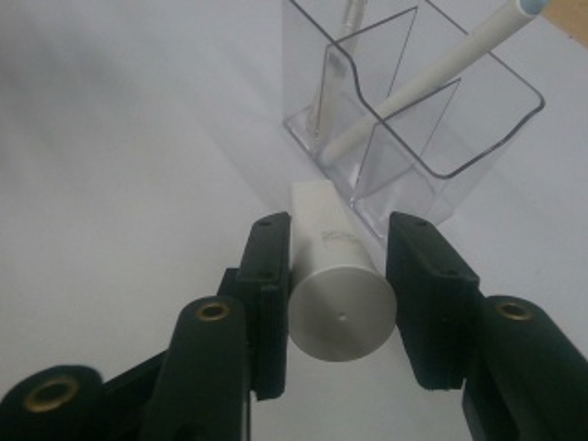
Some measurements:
how about the surface at (434,111), is it farther than 6 inches from the camera
Yes or no?
Answer: yes
What's the z-distance of the marker at (335,276) from the camera, in inches?
Answer: 3.5
Give me the direct distance from the holder at (421,118) to the surface at (377,304). I need it in inches.
Answer: 6.3
What's the z-distance of the holder at (421,118) from the camera, in inches?
Answer: 8.7
Need the farther of the surface at (399,388) and the surface at (164,21) from the camera.
Answer: surface at (164,21)
